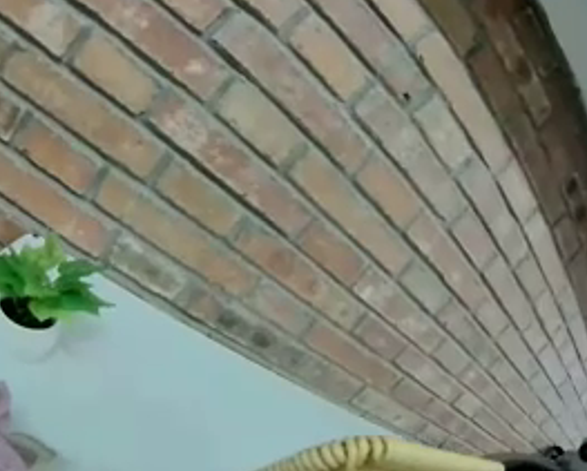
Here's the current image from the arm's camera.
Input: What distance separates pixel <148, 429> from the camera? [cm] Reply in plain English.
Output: Pixel <148, 429> lies at roughly 27.0 centimetres from the camera.
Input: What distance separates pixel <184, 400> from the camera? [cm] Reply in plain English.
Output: Pixel <184, 400> lies at roughly 33.5 centimetres from the camera.
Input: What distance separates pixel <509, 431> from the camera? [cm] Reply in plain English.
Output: Pixel <509, 431> lies at roughly 74.5 centimetres from the camera.
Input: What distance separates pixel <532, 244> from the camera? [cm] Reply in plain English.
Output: Pixel <532, 244> lies at roughly 54.7 centimetres from the camera.
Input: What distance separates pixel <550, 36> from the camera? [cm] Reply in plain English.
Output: Pixel <550, 36> lies at roughly 43.2 centimetres from the camera.
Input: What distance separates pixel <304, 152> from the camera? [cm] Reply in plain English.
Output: Pixel <304, 152> lies at roughly 43.8 centimetres from the camera.
